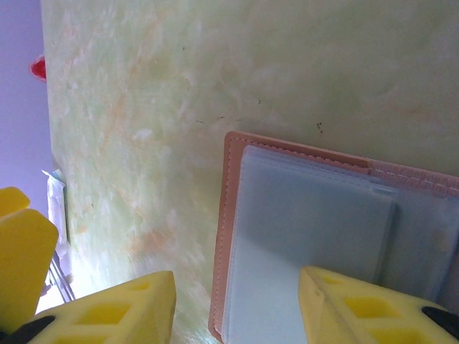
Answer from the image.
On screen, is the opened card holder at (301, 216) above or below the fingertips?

In the photo, the opened card holder at (301, 216) is above the fingertips.

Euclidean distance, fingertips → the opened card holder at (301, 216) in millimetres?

About 32 mm from the opened card holder at (301, 216).

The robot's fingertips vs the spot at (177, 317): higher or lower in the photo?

In the photo, the robot's fingertips appear higher than the spot at (177, 317).

